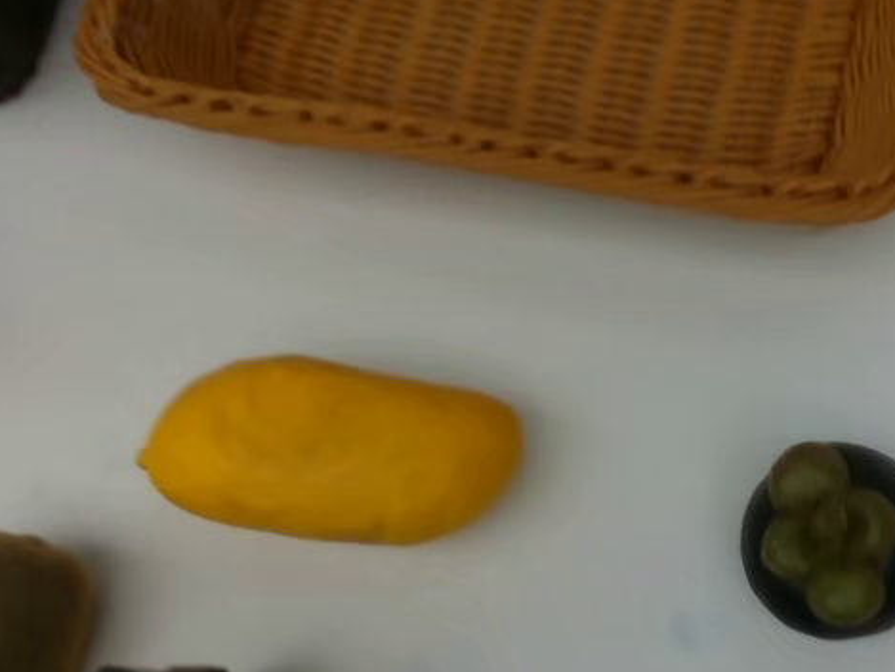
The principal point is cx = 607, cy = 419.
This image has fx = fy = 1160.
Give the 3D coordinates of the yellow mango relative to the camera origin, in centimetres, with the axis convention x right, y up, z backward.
(-10.2, -0.7, -37.6)

